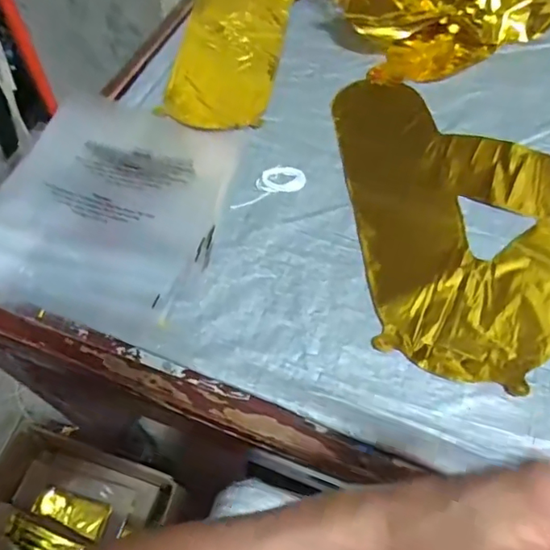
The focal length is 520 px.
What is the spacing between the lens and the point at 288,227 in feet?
1.635

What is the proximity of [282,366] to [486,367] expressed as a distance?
0.164 metres

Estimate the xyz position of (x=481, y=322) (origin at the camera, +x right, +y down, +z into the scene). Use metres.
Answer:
(0.174, 0.040, 0.438)

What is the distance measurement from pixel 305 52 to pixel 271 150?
0.598 ft

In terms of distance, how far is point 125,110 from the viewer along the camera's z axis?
587mm

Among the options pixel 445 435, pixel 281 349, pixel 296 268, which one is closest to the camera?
pixel 445 435

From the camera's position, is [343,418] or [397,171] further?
[397,171]

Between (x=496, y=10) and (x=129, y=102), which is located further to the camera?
(x=496, y=10)

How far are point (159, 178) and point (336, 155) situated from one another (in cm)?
18.6

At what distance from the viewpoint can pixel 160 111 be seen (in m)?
0.592

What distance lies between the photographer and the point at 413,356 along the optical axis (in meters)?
0.425

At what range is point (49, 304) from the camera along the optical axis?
0.447m

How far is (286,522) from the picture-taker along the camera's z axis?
264 millimetres

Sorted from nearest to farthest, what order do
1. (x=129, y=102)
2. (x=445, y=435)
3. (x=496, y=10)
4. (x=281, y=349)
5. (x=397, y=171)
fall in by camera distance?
(x=445, y=435) → (x=281, y=349) → (x=397, y=171) → (x=129, y=102) → (x=496, y=10)

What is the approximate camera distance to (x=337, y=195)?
519mm

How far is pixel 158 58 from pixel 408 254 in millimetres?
394

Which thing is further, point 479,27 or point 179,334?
point 479,27

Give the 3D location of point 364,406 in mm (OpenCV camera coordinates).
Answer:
(69, 101, 400)

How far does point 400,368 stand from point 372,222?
0.486ft

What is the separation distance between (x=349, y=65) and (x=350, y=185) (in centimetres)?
20.3

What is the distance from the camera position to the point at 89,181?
520 millimetres

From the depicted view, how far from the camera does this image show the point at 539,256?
480 millimetres

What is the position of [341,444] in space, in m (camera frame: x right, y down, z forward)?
(0.048, 0.122, 0.375)
